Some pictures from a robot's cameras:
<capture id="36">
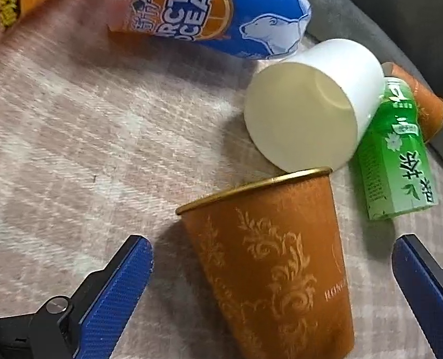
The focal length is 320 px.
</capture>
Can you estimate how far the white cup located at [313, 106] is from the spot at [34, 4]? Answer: 151 millimeters.
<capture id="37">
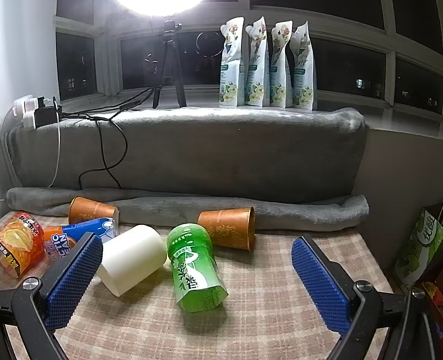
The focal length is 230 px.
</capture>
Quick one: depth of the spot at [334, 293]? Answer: 72 millimeters.
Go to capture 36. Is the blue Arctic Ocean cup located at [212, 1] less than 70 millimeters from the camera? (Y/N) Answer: N.
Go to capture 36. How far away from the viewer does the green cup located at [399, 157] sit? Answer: 217 millimeters.
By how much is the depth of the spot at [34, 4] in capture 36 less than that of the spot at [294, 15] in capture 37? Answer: 767 millimeters.
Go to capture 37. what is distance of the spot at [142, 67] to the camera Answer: 1050 millimeters.
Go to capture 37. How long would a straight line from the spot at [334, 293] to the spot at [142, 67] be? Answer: 1247 millimeters.
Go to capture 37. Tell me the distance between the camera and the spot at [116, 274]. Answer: 237 millimeters.
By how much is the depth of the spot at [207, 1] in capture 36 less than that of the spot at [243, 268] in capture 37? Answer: 178 millimeters.
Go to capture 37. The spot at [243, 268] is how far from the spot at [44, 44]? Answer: 866 millimeters.
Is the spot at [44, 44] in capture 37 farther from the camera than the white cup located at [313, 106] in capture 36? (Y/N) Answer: Y.
